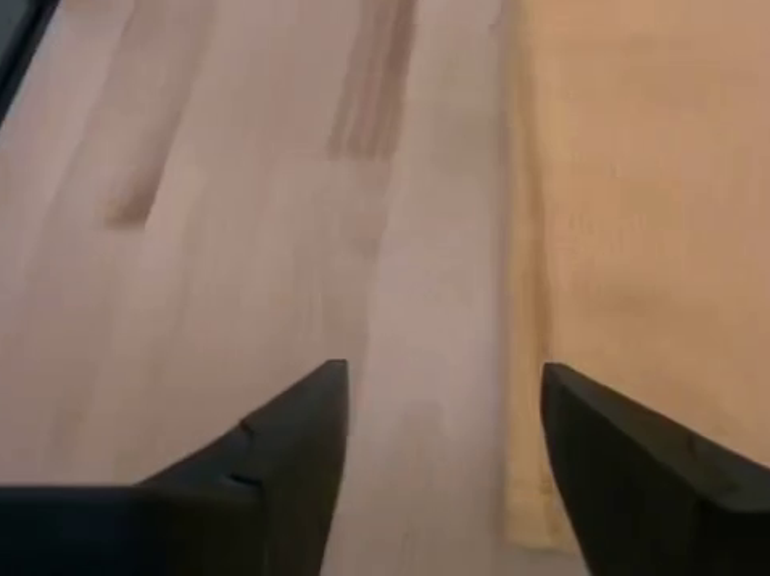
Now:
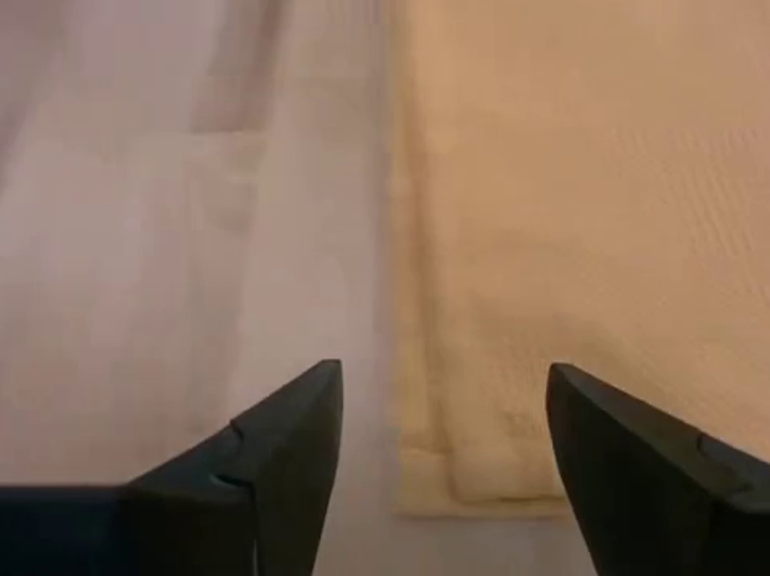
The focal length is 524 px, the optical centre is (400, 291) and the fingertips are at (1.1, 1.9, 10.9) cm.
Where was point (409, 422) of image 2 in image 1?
[520, 464]
